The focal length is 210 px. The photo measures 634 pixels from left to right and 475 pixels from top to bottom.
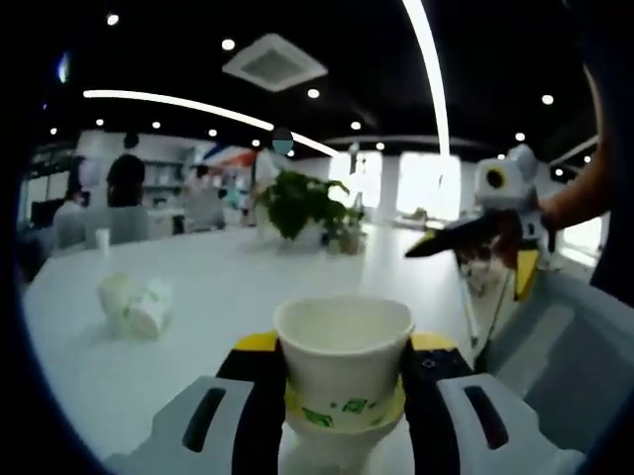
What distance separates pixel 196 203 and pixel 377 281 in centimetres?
241.7

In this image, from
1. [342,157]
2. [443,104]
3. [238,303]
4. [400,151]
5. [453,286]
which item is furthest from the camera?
[342,157]

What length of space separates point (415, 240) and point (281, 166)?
113.9cm

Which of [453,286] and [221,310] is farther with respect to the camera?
[453,286]

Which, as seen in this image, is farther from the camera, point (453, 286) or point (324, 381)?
point (453, 286)

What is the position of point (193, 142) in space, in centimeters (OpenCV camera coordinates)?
(-359.8, -247.9, 391.1)

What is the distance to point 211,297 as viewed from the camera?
0.35 metres

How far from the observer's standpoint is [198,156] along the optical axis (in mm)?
4141

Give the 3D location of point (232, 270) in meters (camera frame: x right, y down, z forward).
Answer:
(-0.283, 0.075, 0.511)

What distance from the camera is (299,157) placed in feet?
21.20

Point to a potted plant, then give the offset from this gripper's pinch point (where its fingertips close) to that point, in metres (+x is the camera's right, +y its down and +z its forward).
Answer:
[302, 203], offset (-0.116, -0.182, 0.568)

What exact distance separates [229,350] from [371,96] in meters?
3.90

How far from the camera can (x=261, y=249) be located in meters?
0.76

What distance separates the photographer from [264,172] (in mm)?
1440

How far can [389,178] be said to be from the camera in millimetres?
5436

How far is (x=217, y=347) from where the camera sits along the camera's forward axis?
22.1 cm

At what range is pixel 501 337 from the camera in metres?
0.21

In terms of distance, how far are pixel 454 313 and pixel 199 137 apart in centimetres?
593.5
